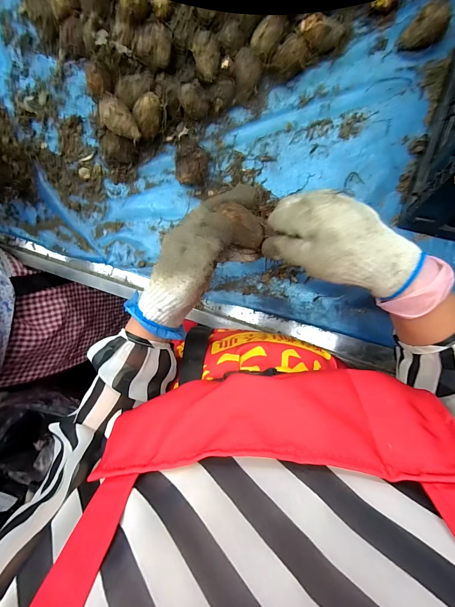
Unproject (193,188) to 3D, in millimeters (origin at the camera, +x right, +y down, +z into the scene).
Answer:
(-52, -180, 454)

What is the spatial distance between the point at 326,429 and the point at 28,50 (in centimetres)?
71.8

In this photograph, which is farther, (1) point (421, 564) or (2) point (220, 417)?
(2) point (220, 417)

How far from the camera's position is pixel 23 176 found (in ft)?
1.612

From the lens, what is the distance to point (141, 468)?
7.45 inches

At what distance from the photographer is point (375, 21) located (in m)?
0.400

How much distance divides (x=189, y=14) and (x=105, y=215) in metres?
0.297

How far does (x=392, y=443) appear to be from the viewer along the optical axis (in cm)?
18.8

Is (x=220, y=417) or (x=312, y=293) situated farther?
(x=312, y=293)

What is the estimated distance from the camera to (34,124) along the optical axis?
19.54 inches

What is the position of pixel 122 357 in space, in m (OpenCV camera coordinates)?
(-0.106, 0.055, 0.294)

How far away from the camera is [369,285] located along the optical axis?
0.260 meters

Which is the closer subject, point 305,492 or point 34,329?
point 305,492

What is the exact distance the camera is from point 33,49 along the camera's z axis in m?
0.494

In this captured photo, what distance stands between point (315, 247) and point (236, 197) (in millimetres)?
98

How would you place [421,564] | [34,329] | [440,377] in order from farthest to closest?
1. [34,329]
2. [440,377]
3. [421,564]

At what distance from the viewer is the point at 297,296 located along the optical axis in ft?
1.451

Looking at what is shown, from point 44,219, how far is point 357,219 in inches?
19.97

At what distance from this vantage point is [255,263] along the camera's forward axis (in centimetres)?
44.7

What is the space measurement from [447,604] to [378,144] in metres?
0.475

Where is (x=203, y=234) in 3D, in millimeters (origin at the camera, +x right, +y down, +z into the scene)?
(-23, -66, 280)

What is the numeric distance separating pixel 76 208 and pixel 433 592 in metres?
0.576

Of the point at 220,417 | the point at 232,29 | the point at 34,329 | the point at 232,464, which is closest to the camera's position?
the point at 232,464
